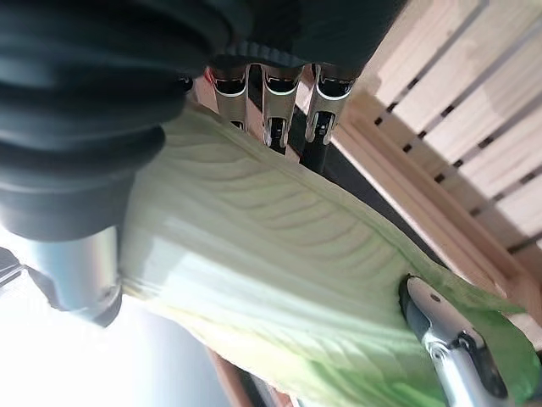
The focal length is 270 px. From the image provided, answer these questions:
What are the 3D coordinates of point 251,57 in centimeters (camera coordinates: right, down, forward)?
(-0.1, -4.6, 8.0)

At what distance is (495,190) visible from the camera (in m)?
0.432

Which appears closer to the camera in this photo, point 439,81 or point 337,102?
point 337,102

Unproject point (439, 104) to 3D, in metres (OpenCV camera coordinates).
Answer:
(0.315, -0.191, 0.467)

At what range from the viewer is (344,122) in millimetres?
507

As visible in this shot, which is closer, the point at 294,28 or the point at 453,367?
the point at 294,28

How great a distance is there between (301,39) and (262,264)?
0.236 ft

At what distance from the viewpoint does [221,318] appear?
0.347 feet

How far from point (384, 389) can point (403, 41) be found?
0.492m

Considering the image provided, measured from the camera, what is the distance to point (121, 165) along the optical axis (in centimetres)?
6.2

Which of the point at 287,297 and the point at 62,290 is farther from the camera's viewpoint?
the point at 287,297

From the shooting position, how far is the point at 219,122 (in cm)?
11.1

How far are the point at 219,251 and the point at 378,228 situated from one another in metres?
0.084

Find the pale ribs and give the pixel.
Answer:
(271, 271)

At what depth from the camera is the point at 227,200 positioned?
10.2 cm

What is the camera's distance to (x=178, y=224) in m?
0.092

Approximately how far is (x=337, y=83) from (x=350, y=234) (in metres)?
0.068

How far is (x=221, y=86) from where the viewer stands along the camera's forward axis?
0.120 metres
